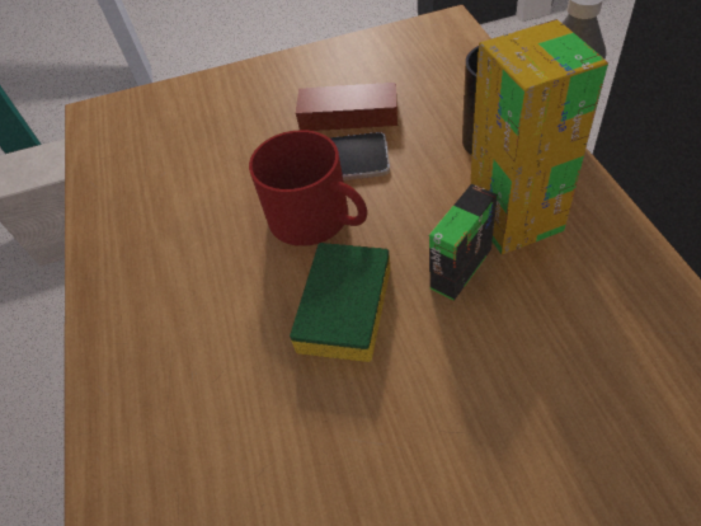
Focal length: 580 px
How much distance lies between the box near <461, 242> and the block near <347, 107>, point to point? Roughly 29 centimetres in a straight line.
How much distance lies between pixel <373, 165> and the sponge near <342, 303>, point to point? Roughly 20 centimetres in a straight line.
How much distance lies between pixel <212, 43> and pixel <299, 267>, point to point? Roughly 236 centimetres in a straight line.
